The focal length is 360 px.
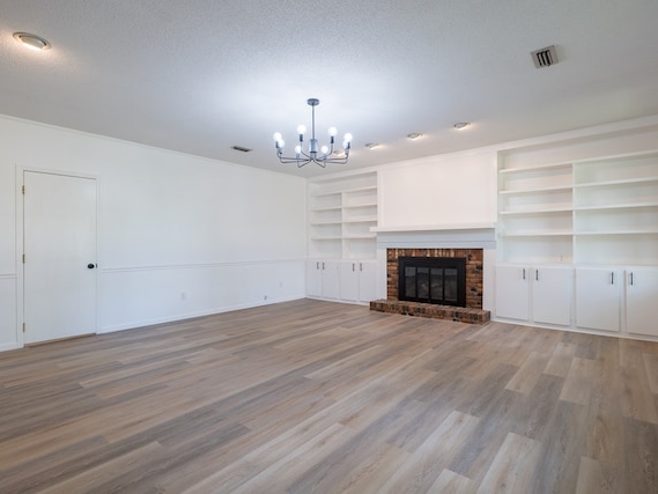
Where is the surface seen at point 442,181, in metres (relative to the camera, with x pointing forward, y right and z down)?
(6.09, 1.94, -1.13)

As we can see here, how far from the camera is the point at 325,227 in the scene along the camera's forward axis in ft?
27.0

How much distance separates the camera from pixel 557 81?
3.27 m

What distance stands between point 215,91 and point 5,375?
335cm

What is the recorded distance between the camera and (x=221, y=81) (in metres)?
3.27

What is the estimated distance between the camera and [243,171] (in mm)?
6807

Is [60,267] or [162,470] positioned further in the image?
[60,267]

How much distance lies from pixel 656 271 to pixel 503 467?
12.5 ft

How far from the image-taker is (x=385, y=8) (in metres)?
2.27

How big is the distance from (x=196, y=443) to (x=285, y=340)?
2.28 meters

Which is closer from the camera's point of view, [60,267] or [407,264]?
[60,267]

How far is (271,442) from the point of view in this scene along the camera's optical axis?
2206 millimetres

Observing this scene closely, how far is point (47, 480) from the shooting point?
1.88 meters

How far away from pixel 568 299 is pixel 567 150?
6.99 ft

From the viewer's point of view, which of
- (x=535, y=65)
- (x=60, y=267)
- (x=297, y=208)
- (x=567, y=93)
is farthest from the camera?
(x=297, y=208)

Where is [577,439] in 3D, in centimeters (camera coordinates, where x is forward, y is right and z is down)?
(220, 154, 119)

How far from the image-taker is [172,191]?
18.9 feet

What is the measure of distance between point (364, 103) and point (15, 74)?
10.4ft

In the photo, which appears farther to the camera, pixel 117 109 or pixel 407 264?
pixel 407 264

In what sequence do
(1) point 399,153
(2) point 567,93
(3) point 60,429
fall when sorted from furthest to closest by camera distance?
(1) point 399,153 > (2) point 567,93 > (3) point 60,429

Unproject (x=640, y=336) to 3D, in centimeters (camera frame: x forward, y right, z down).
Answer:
(435, 382, 109)

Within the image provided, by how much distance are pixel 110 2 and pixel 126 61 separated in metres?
0.75

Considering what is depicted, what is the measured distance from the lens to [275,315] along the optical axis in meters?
6.06
